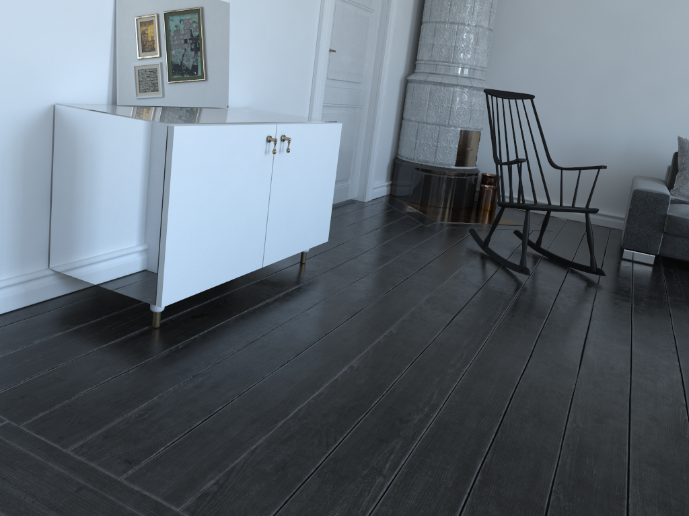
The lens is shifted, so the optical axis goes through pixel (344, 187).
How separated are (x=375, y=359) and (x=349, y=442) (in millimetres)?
506

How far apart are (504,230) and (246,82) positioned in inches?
91.1

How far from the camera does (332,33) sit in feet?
13.0

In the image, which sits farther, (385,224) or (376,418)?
(385,224)

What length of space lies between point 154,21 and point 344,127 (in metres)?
2.11

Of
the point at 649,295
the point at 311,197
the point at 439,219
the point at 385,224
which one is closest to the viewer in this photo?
the point at 311,197

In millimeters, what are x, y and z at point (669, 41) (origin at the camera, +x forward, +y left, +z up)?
(4681, -2565, 1156)

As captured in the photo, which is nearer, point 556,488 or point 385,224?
point 556,488

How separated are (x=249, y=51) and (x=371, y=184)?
2.02 metres

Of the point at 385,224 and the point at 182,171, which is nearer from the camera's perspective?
the point at 182,171

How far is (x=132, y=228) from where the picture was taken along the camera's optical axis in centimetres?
200

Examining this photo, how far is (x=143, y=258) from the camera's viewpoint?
1.99 m

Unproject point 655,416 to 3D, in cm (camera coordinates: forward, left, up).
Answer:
(190, -100, -74)

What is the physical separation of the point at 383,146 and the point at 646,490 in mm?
3700

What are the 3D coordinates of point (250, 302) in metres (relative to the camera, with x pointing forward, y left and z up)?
(2.44, 0.39, -0.47)

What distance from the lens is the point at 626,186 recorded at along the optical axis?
194 inches

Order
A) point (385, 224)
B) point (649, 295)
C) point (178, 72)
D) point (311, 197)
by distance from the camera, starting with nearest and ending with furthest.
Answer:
point (178, 72) < point (311, 197) < point (649, 295) < point (385, 224)

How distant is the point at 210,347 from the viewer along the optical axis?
2.01 meters

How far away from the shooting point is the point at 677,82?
4686 mm

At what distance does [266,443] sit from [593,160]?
4277 mm

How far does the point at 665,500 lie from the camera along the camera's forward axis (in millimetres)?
1487

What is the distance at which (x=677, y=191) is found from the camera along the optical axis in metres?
4.16

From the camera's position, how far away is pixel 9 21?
191cm
